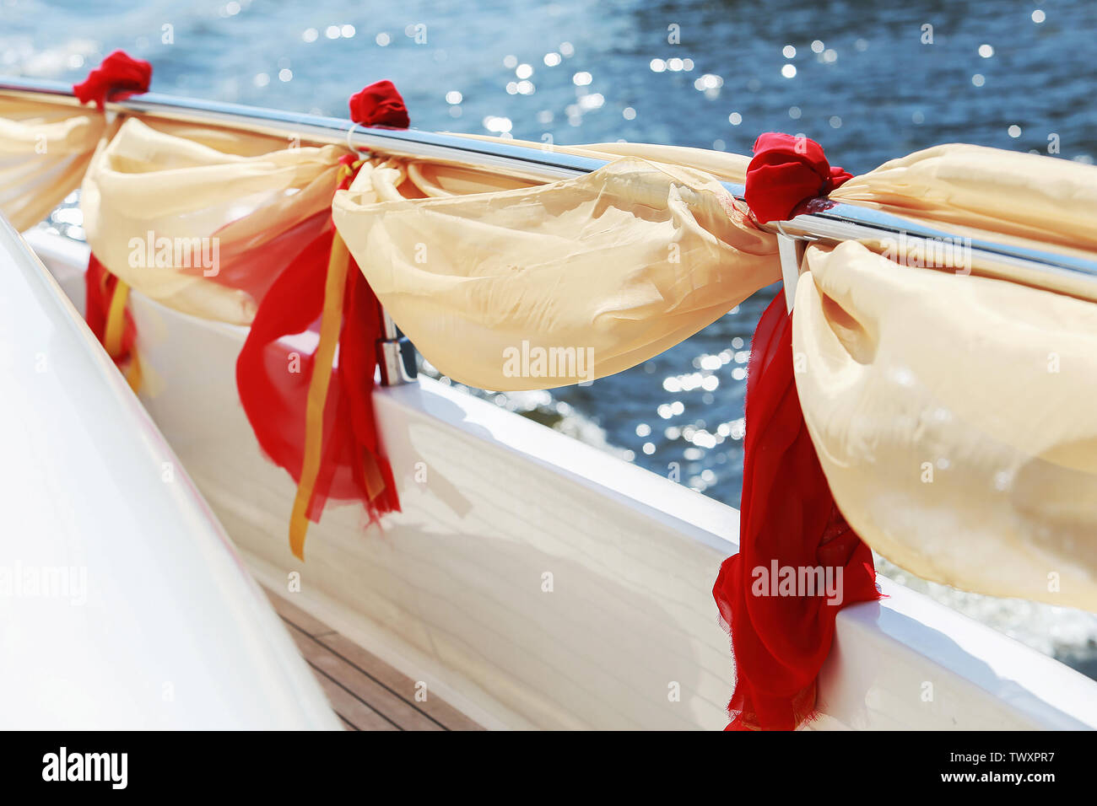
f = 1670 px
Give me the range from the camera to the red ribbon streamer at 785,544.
155.5 cm
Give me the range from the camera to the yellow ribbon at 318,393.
206.0 cm
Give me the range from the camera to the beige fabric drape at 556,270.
160.6 cm
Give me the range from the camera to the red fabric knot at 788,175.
149.3 cm
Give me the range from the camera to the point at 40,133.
248.6 cm
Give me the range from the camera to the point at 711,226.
155.3 cm
